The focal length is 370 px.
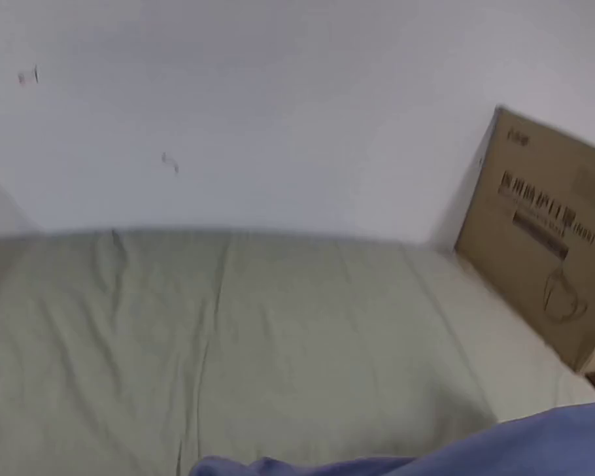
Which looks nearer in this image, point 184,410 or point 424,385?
point 184,410

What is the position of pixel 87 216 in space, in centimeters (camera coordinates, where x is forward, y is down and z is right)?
(83.9, -7.8, -51.7)

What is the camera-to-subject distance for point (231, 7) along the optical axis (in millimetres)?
755

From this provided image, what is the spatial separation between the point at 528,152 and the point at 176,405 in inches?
43.16

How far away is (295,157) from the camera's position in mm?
958

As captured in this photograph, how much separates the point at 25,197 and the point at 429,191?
44.32 inches

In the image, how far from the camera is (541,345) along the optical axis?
0.80 meters

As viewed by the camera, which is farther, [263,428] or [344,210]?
[344,210]

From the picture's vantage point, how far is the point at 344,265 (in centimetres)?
90.4

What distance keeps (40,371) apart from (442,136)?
1.13m

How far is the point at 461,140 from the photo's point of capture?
1080mm

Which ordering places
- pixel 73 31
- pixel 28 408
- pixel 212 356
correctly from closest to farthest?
pixel 28 408 → pixel 212 356 → pixel 73 31

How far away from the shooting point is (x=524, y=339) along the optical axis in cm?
80.0

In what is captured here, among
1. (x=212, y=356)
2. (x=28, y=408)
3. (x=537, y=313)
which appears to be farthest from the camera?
(x=537, y=313)

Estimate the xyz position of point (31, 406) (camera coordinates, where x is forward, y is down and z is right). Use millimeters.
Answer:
(360, 205, -345)

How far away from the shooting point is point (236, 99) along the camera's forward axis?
85.1 cm

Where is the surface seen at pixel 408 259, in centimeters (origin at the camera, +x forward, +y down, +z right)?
(103.4, 4.9, 31.4)

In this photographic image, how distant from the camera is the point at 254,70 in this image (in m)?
0.83

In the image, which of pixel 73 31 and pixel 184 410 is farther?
pixel 73 31

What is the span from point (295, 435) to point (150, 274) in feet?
1.44

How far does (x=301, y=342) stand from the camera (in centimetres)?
59.8

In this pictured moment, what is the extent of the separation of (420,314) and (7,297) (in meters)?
0.84

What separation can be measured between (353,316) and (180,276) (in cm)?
34.9
